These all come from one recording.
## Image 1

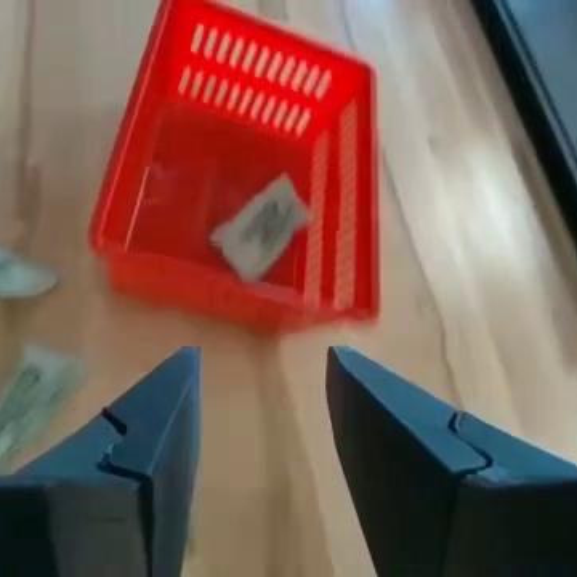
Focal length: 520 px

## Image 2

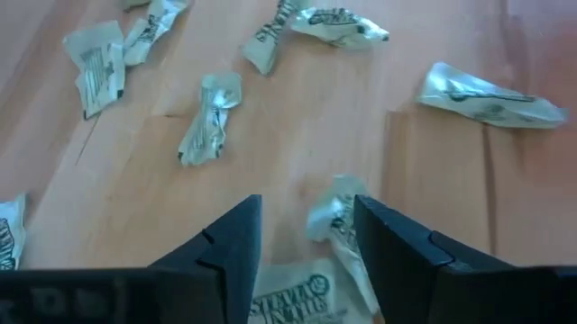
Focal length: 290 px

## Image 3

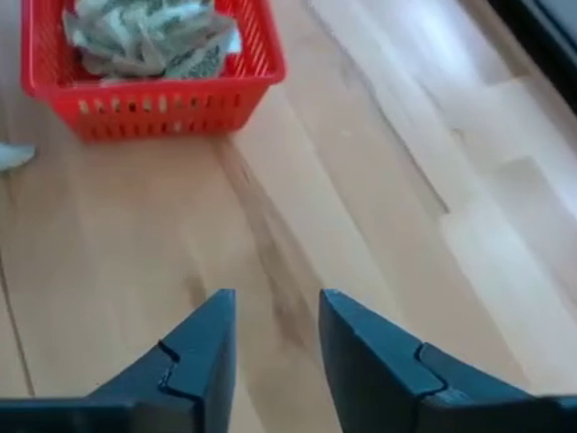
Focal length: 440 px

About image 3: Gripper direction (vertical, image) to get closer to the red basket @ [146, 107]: up.
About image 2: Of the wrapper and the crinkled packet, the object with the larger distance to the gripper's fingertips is the crinkled packet.
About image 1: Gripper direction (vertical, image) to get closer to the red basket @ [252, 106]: up.
